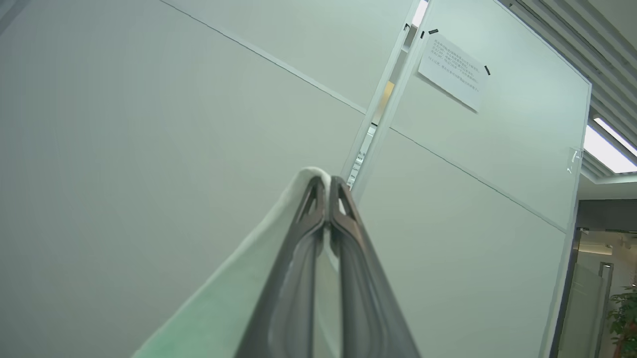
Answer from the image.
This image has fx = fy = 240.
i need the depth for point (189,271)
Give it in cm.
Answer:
63.4
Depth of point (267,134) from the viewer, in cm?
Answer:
72.7
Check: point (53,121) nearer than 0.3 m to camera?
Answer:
No.
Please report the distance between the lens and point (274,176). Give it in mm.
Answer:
720
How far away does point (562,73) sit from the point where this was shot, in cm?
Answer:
107.1
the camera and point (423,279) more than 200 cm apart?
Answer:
No.
